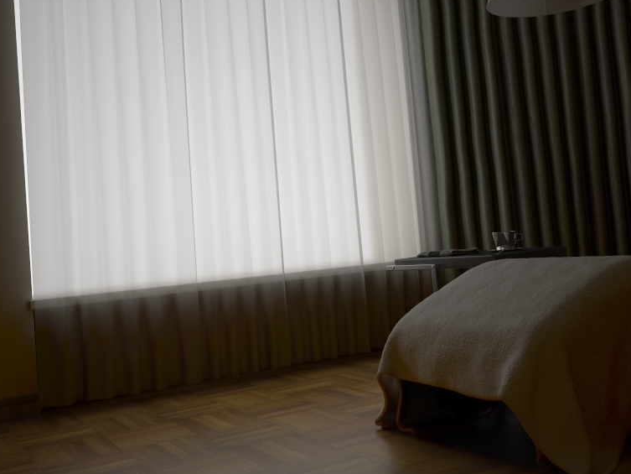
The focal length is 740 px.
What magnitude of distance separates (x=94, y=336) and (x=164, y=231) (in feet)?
1.81

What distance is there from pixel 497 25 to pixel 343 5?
0.84m

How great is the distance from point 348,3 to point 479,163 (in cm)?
110

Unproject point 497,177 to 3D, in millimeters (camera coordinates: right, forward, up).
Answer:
(964, 3941, 317)

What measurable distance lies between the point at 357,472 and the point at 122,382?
1498 millimetres

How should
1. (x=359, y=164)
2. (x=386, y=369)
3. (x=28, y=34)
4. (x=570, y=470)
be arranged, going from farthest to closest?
(x=359, y=164), (x=28, y=34), (x=386, y=369), (x=570, y=470)

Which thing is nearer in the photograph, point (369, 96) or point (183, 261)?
point (183, 261)

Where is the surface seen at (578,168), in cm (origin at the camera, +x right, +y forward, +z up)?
(137, 389, 36)

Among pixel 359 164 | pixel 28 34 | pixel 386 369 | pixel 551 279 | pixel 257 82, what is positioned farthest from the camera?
pixel 359 164

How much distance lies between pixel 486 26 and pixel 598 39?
0.58 meters

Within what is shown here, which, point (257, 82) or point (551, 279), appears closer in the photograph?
point (551, 279)

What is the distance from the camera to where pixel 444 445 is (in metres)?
2.22

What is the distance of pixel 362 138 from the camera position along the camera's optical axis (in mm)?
3903

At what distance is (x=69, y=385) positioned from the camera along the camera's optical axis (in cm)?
304

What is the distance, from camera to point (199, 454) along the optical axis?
2.33 m

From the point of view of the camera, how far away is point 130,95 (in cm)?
326

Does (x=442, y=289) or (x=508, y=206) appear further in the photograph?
(x=508, y=206)

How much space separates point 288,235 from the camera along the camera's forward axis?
3.64 m

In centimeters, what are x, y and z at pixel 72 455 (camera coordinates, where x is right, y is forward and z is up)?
(-79, 243, -71)

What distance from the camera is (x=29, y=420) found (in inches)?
118

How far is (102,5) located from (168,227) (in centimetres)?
103

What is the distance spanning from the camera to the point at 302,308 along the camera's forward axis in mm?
3676

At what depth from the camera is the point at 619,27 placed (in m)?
3.82
